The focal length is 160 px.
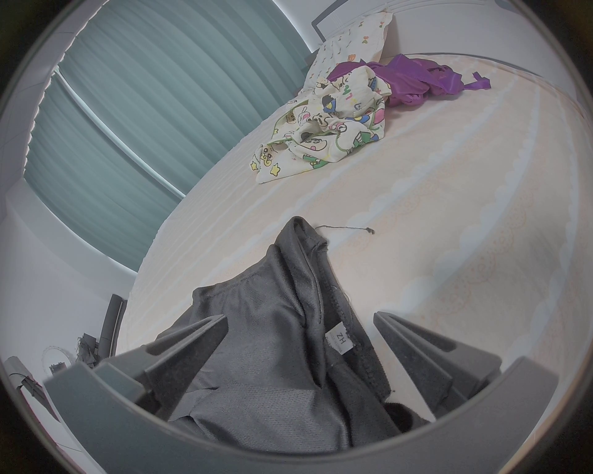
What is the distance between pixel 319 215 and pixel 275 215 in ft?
0.224

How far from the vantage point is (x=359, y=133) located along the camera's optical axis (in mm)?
175

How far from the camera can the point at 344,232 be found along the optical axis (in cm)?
14.2

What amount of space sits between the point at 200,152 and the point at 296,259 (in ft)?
5.247

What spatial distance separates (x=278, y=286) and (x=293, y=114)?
13.59 inches

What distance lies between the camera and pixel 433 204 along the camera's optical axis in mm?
106

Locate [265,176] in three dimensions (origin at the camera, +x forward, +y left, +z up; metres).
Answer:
(0.277, 0.056, 0.108)

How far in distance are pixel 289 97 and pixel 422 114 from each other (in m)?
1.487

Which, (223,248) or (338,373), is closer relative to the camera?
(338,373)

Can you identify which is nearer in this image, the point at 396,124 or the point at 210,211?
the point at 396,124

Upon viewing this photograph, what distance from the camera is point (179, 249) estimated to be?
416 mm

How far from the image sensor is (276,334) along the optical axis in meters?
0.106

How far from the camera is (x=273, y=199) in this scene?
240 mm

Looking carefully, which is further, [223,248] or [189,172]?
[189,172]

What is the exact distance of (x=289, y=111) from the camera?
0.290 metres

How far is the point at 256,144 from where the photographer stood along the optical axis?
571 millimetres

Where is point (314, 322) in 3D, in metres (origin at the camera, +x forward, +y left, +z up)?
(0.100, -0.012, -0.058)

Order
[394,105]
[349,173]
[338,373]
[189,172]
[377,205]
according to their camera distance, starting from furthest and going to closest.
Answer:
[189,172] > [394,105] > [349,173] > [377,205] > [338,373]

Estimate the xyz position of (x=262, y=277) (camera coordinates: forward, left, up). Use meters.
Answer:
(0.148, 0.032, -0.039)

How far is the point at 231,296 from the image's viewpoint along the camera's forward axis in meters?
0.163

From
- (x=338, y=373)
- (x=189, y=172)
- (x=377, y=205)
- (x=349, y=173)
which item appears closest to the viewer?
(x=338, y=373)

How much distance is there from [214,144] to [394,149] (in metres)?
1.541

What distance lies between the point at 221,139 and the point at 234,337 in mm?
1574
